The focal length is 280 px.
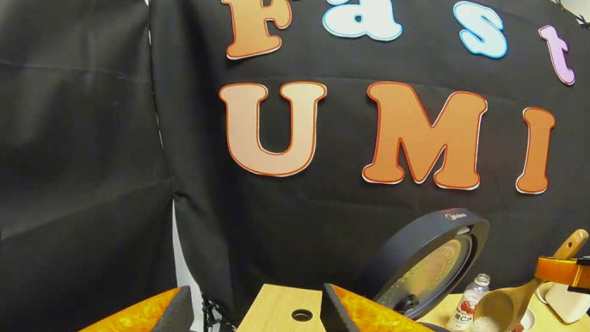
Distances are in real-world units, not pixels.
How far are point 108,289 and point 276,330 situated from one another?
0.456 meters

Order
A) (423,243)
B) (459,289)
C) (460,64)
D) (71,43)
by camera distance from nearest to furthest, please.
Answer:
(423,243) → (71,43) → (460,64) → (459,289)

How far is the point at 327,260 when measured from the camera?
2.776ft

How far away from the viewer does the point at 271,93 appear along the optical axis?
780mm

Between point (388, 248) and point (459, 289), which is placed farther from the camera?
point (459, 289)

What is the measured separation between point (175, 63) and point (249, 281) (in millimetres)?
991

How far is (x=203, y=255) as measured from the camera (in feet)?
3.162

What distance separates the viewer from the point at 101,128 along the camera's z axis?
0.567 metres

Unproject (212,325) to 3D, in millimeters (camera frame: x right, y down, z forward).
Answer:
(-370, 881, 1079)

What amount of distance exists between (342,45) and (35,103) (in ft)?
2.596

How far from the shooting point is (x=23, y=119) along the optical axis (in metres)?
0.330

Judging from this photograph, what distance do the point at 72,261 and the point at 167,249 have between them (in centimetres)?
41.7

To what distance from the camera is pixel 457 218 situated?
281mm

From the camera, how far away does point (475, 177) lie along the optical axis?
69.2 cm

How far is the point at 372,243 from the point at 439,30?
2.526 feet

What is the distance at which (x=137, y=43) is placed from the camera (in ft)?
2.325

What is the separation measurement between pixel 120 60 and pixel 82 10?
0.227m

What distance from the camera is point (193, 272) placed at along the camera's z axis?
3.163 ft

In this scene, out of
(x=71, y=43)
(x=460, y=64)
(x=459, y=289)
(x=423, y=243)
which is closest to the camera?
(x=423, y=243)

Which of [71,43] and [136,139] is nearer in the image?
[71,43]

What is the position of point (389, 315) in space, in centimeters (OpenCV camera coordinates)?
(4.8, 7.9, 10.8)

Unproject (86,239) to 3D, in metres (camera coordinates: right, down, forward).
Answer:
(-0.475, 0.191, 0.477)

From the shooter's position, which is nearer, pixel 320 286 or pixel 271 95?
pixel 271 95
